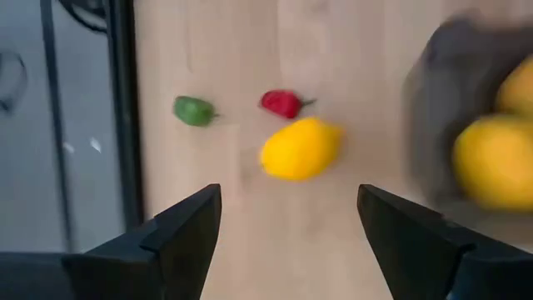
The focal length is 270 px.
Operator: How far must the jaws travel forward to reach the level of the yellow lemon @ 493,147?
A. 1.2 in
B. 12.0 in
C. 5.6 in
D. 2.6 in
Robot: D
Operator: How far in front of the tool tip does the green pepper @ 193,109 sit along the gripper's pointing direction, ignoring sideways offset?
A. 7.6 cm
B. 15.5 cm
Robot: B
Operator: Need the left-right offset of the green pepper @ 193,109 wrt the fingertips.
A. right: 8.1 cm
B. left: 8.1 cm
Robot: B
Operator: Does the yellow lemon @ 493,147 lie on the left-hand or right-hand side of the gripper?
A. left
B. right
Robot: B
